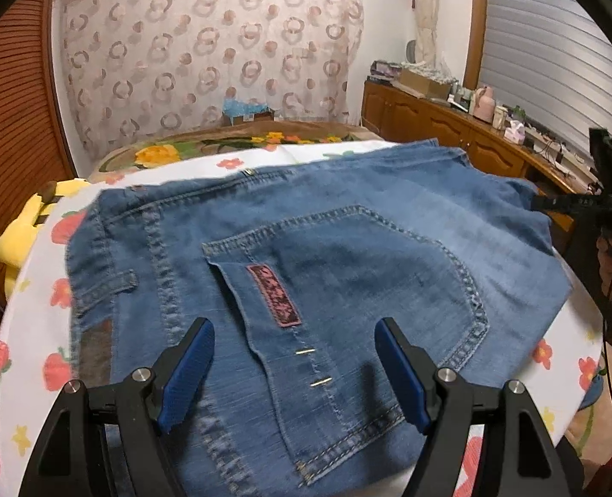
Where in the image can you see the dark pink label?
273,296

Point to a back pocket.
369,268

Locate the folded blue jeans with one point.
301,277

